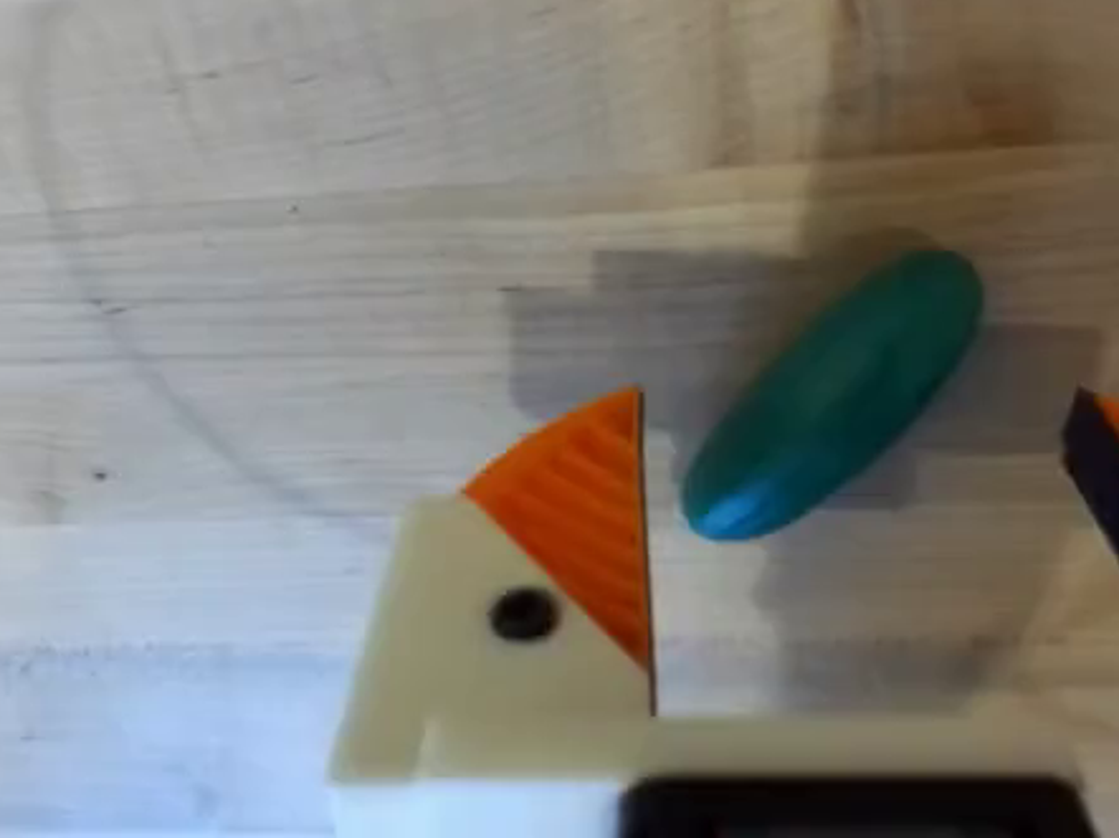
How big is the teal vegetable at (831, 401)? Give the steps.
Actual size ~ 8.7 cm
Edge pixels: (700, 533), (969, 265)
Size in pixels = sqrt((969 - 700)**2 + (533 - 265)**2) = 380 px
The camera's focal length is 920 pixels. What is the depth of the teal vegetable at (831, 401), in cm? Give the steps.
Distance = focal length * actual size / size in pixels = 920 * 8.7 / 380 = 21.1 cm
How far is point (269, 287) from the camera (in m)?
0.230
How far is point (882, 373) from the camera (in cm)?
19.5
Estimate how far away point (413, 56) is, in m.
0.202
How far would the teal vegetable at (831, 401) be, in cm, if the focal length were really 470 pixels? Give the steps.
Distance = focal length * actual size / size in pixels = 470 * 8.7 / 380 = 10.8 cm
